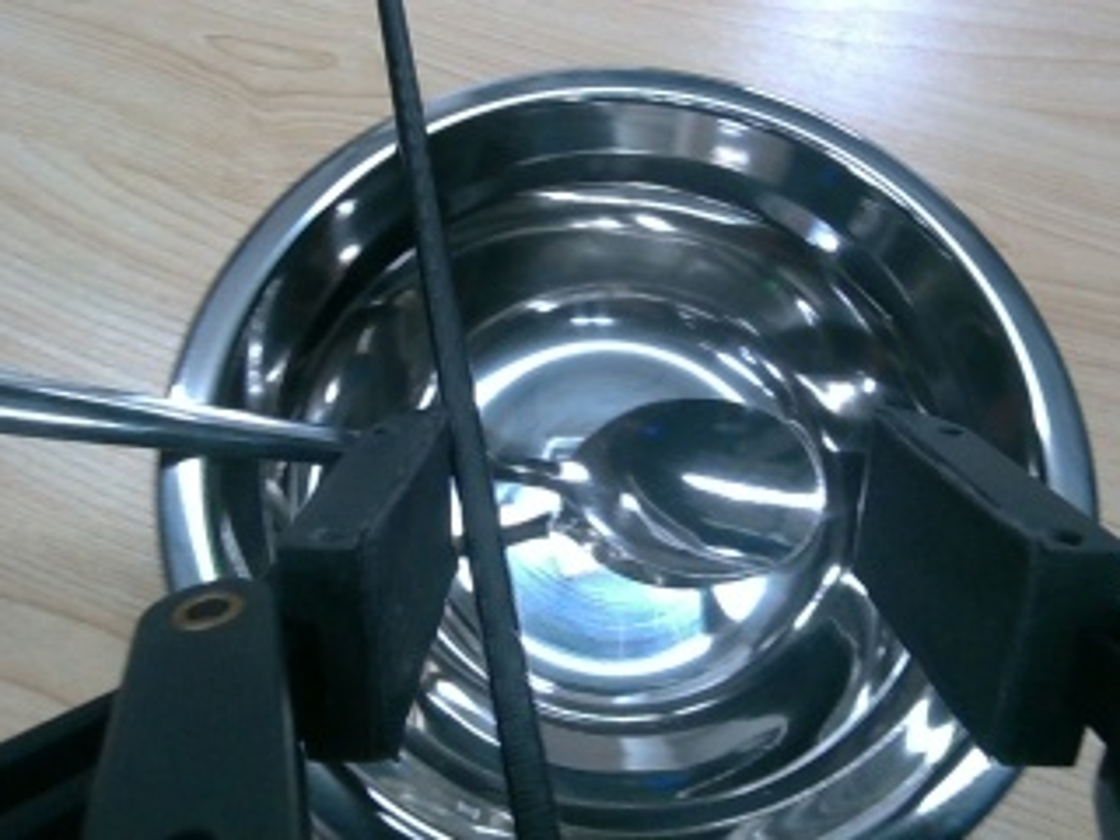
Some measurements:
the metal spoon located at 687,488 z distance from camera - 0.146 m
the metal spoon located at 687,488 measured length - 0.053 m
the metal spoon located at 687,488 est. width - 0.035 m
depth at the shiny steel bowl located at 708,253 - 0.155 m
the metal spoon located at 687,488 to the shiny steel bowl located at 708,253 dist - 0.048 m
